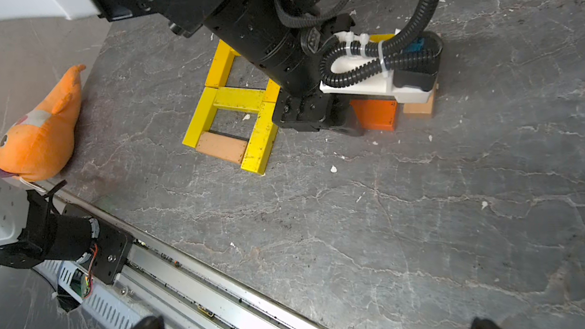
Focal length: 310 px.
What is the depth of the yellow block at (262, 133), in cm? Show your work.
True size ≈ 8.9 cm
Edge pixels: (251, 171), (272, 102)
Size in pixels = √((272 - 251)² + (171 - 102)²) = 72 px
Depth = focal length × true size / size in pixels = 310 × 8.9 / 72 = 38.3 cm
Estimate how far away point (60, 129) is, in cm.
58.5
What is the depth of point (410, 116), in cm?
34.7
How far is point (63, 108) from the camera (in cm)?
59.8
